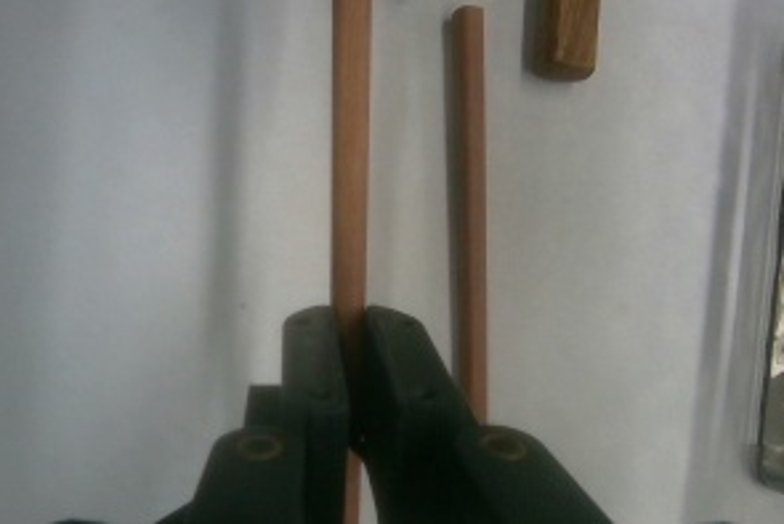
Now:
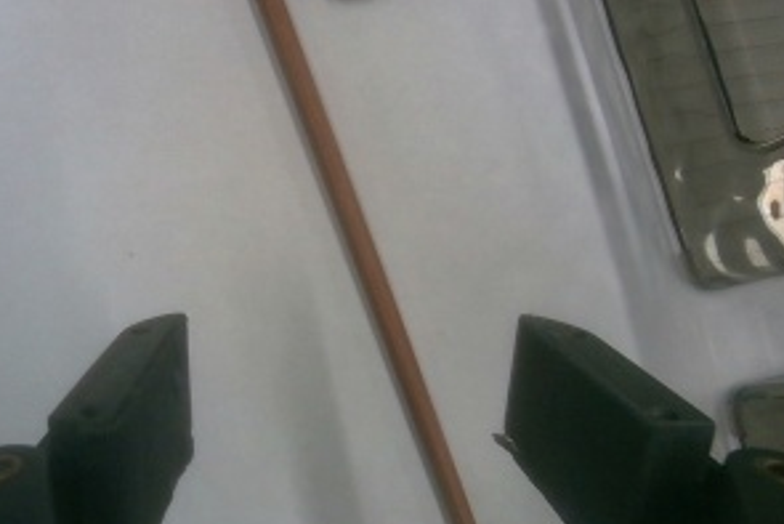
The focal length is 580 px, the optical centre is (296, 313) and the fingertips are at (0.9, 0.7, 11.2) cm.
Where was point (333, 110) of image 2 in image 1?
[490, 204]
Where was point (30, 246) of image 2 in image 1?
[142, 266]
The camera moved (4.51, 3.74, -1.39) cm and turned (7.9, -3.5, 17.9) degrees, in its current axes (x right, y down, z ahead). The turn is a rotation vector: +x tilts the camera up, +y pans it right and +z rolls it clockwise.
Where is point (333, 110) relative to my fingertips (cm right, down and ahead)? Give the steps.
Match in image 1: (490, 204)
Lens distortion: small
Without the rotation = (490, 204) rotated by (-7.9, 3.5, -17.9) degrees = (494, 223)
Disparity in x = 494 - 333 = 161 px
Pixels from centre = 494 - 296 = 198 px
Depth = (focal length * move right - pixels from centre * move ahead) / disparity = (580 * 4.51 - 198 * (-1.39)) / 161 = (2615.8 - (-275.22)) / 161 = 2891.02 / 161 = 18.0 cm
Right of the camera = (x - centre x) * depth / focal length = (333 - 296) * 18.0 / 580 = 1.1 cm
Down from the camera = (y - centre y) * depth / focal length = (110 - 313) * 18.0 / 580 = -6.3 cm
Offset = (right, down, depth) - fingertips = (1.1, -6.3, 18.0) - (0.9, 0.7, 11.2) = (0.2, -7.0, 6.8) cm
If I closed now, would that point be between the fingertips? no
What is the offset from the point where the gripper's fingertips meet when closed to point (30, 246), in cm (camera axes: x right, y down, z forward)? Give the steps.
Match in image 1: (142, 266)
Lens distortion: small
Without the rotation = (142, 266) rotated by (-7.9, 3.5, -17.9) degrees = (184, 389)
Disparity in x = 184 - 30 = 154 px
Pixels from centre = 184 - 296 = -112 px
Depth = (focal length * move right - pixels from centre * move ahead) / disparity = (580 * 4.51 - (-112) * (-1.39)) / 154 = (2615.8 - 155.68) / 154 = 2460.12 / 154 = 16.0 cm
Right of the camera = (x - centre x) * depth / focal length = (30 - 296) * 16.0 / 580 = -7.3 cm
Down from the camera = (y - centre y) * depth / focal length = (246 - 313) * 16.0 / 580 = -1.8 cm
Offset = (right, down, depth) - fingertips = (-7.3, -1.8, 16.0) - (0.9, 0.7, 11.2) = (-8.2, -2.5, 4.8) cm
If I closed now, would that point be between the fingertips? no
